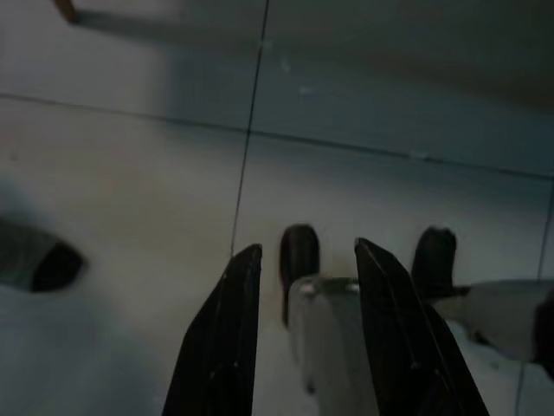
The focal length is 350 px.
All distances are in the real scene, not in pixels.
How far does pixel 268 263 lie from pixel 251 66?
0.354 m

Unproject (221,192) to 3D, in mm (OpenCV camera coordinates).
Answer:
(-105, -22, 623)

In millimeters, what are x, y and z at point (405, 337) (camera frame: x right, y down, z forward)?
(26, 28, 73)

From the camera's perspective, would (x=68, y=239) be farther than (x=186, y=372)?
Yes

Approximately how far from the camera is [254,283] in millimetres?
98

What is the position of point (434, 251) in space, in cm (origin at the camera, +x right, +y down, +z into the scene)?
(28.3, 8.5, 63.8)

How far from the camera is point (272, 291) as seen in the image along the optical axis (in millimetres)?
632

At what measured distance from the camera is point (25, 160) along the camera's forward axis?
1.961 feet

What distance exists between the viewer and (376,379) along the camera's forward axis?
0.085 metres

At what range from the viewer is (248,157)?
627 millimetres

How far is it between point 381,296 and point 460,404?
0.093 ft

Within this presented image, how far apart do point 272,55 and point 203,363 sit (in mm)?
635

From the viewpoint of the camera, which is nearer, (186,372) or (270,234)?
(186,372)

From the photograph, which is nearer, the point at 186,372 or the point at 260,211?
the point at 186,372

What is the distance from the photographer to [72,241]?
60.8cm

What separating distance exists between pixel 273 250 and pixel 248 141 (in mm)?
199

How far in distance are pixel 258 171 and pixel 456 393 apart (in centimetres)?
57.6

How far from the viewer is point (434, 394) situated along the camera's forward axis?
2.59 inches

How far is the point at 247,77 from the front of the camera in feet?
2.047

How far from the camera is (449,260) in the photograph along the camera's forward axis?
63.9 centimetres
